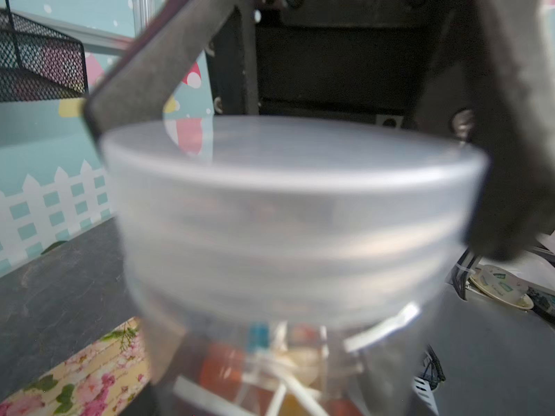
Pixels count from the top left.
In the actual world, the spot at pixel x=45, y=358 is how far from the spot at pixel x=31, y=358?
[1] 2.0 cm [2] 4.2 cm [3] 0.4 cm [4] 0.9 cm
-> 1
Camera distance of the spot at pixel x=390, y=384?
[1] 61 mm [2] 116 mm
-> 1
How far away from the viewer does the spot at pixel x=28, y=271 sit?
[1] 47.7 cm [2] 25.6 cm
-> 1
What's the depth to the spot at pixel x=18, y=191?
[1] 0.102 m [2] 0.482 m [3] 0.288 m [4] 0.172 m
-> 2
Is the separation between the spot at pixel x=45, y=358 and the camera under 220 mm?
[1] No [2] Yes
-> 1
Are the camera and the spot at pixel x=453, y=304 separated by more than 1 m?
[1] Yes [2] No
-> 2
